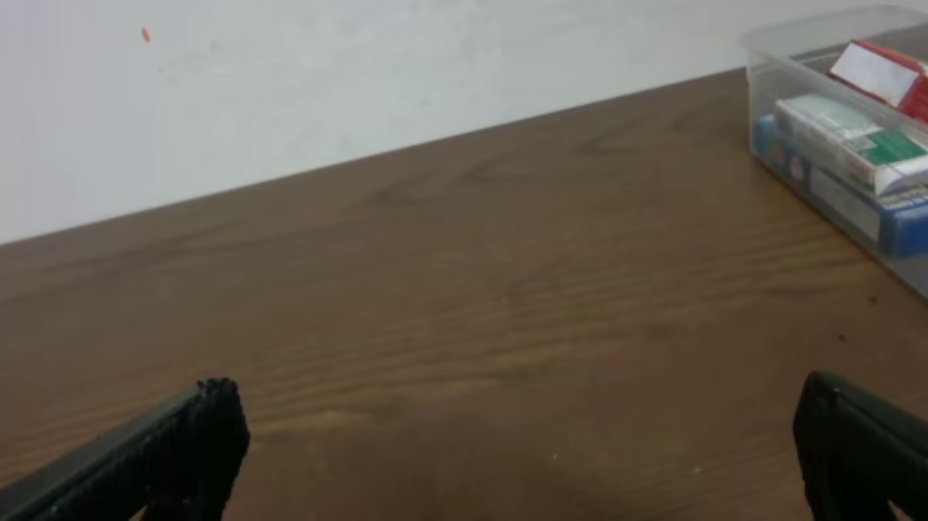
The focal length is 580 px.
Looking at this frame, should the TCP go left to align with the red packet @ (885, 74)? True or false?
false
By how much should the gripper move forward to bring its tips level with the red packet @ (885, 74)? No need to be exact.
The red packet @ (885, 74) is 30 centimetres ahead.
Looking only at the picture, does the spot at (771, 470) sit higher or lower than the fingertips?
In the picture, the spot at (771, 470) appears lower than the fingertips.
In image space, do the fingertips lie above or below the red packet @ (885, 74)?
In the picture, the fingertips are below the red packet @ (885, 74).
